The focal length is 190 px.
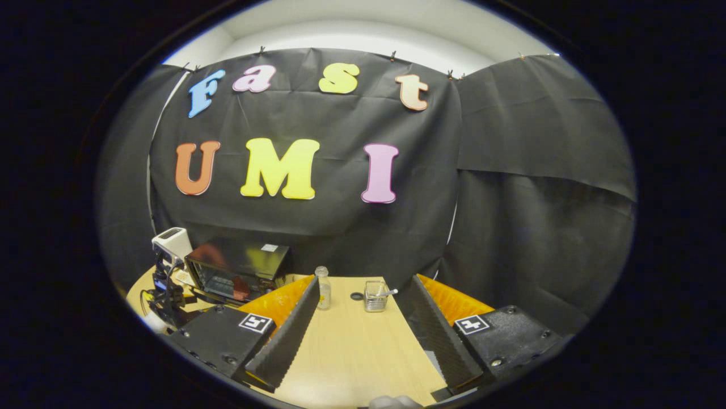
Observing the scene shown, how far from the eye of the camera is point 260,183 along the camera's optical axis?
704mm

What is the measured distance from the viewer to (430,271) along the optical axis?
0.907 metres

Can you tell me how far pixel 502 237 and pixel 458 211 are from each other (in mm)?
305

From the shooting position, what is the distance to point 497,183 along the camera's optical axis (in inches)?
23.45

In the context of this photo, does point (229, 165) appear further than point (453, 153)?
No

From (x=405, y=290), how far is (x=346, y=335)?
22.64 inches

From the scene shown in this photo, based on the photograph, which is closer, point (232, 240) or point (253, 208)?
point (232, 240)

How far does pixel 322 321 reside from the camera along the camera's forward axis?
18.23 inches

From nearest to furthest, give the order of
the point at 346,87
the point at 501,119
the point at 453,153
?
the point at 501,119 < the point at 346,87 < the point at 453,153

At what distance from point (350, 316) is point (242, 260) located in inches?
15.76

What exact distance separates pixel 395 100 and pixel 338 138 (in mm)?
365

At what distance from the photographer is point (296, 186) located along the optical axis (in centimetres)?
73.5

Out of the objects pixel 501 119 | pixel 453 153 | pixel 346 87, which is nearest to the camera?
pixel 501 119

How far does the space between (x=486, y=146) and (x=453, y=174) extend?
246 millimetres

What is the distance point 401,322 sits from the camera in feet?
1.568

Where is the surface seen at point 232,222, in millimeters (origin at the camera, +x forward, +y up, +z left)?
(680, -72, 602)

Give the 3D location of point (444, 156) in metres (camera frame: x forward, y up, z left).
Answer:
(0.813, 0.299, -0.411)

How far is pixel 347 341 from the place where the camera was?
38.8 cm

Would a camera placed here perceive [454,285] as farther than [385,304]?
Yes

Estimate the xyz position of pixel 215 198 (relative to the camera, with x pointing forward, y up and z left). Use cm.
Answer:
(61.8, 5.4, 66.5)

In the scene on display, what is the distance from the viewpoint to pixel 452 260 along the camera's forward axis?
0.807 m

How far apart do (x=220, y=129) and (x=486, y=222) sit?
1303 mm

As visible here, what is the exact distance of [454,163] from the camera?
819 millimetres
